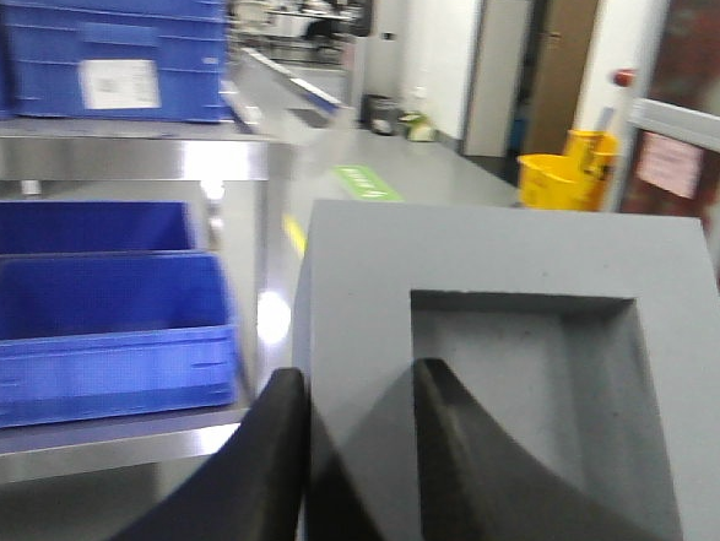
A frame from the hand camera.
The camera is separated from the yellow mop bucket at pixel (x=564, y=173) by 318.0 cm.
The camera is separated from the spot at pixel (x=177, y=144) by 80.5 cm.
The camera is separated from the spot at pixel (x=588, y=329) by 14.1 cm.
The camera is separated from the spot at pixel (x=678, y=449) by 12.3 cm.
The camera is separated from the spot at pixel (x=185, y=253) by 130.0 cm.
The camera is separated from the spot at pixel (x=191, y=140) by 81.1 cm.
